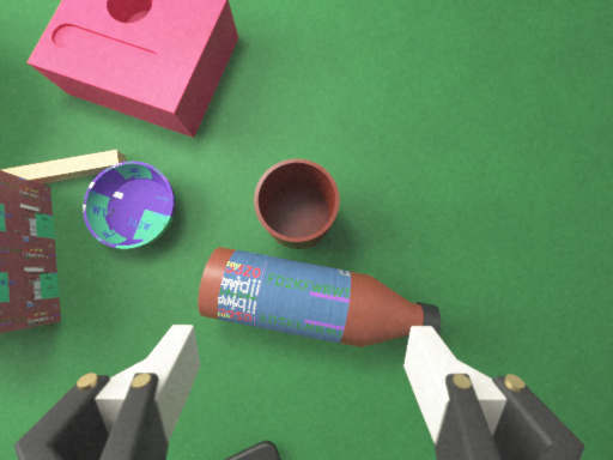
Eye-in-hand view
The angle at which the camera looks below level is 81°.
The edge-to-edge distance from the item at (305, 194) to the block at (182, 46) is 10 centimetres.
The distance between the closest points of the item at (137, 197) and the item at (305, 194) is 8 centimetres.
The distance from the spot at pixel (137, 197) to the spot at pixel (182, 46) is 14 centimetres.
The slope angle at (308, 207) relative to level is 0°.
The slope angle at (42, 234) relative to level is 90°.
